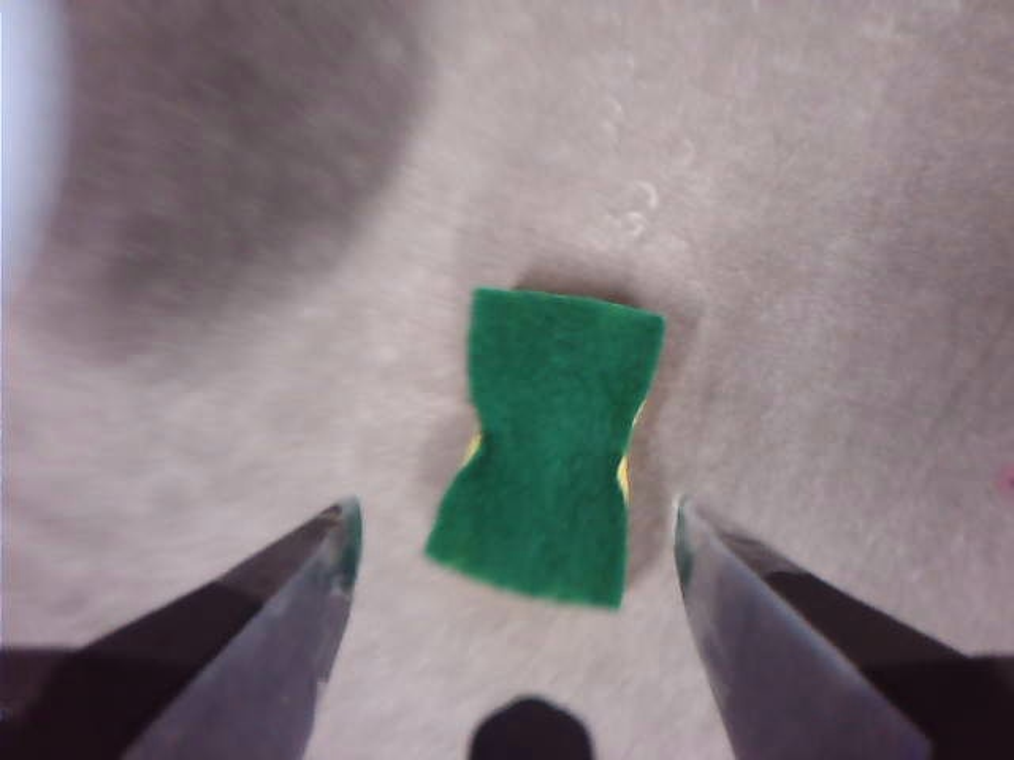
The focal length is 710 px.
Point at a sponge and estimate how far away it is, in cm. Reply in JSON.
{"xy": [550, 444], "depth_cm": 23.6}
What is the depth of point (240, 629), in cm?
8.4
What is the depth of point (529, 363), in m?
0.239
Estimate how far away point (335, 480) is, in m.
0.282
